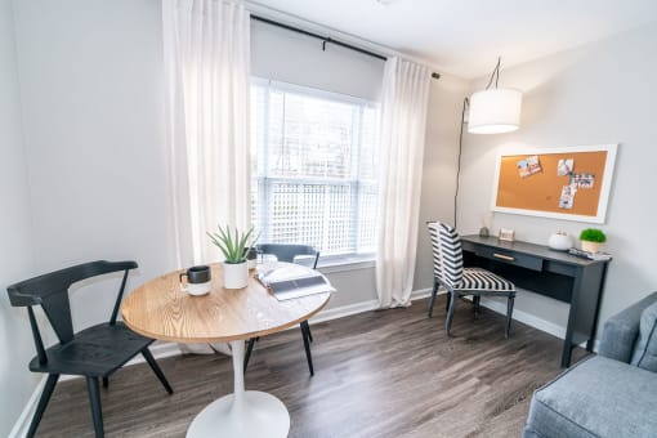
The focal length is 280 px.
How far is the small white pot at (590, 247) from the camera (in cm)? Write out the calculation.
Opposite edges: (580, 242), (601, 245)
Physical size ≈ 17.1 cm
Size in pixels = √((601 - 580)² + (245 - 242)²) = 21 px
Depth = focal length × physical size / size in pixels = 280 × 17.1 / 21 = 228.0 cm
